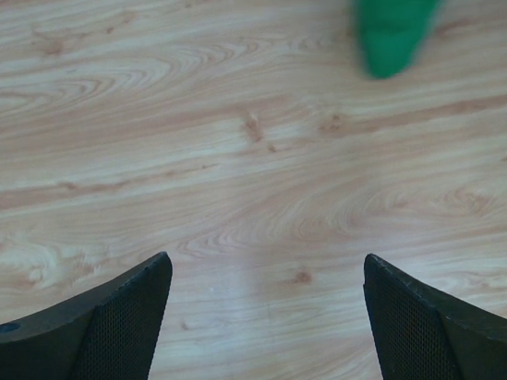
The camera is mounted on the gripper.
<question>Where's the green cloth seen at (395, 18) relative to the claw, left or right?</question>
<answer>Right.</answer>
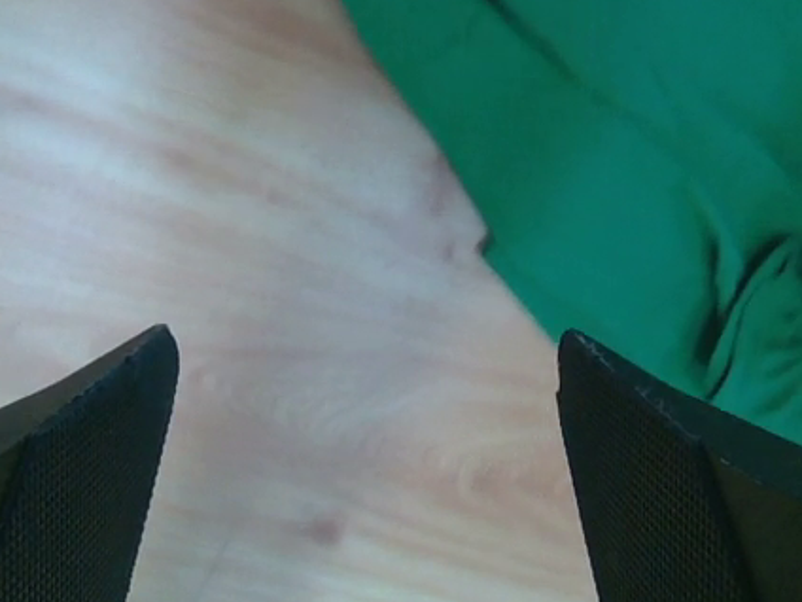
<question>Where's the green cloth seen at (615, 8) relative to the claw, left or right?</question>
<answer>Right.</answer>
